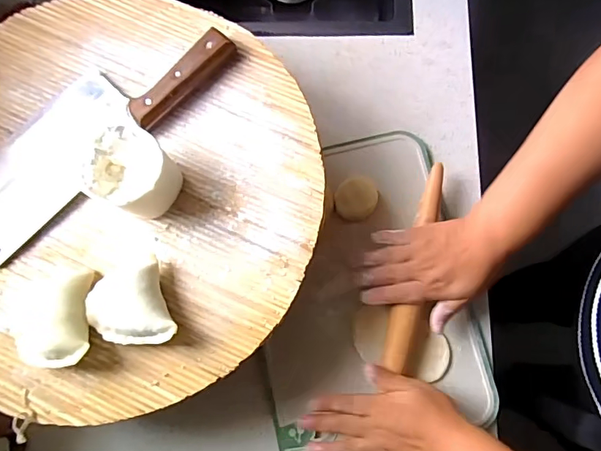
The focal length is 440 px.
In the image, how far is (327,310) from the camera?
527 mm

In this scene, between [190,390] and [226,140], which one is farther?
[226,140]

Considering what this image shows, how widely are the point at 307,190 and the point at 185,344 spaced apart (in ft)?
0.60

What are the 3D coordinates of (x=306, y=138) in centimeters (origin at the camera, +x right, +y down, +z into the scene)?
(0.9, -8.6, 46.0)

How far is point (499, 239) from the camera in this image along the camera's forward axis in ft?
1.40

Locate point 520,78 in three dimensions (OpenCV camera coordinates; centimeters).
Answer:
(101.9, -67.6, 198.0)

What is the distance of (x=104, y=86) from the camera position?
0.51 m

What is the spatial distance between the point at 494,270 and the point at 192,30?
1.354ft

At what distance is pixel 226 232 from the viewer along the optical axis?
446mm

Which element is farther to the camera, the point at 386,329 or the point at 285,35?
the point at 285,35

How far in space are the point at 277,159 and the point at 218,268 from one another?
123mm

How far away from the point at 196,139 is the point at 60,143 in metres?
0.14

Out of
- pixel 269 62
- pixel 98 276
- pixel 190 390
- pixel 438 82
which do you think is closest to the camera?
pixel 190 390

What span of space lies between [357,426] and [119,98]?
0.41 m

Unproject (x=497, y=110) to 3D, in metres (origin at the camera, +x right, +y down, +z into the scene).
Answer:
(0.937, -0.542, 2.031)

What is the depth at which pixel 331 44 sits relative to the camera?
0.66 metres

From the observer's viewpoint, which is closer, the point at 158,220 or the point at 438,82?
the point at 158,220

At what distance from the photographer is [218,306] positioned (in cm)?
42.5

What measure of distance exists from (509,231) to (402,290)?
0.416 feet

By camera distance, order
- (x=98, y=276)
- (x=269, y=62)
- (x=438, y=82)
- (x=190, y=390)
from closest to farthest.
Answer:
(x=190, y=390), (x=98, y=276), (x=269, y=62), (x=438, y=82)

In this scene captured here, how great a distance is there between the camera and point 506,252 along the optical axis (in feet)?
1.40

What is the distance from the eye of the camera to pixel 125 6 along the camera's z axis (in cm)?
54.6

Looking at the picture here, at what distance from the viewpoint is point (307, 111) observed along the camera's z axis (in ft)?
1.54
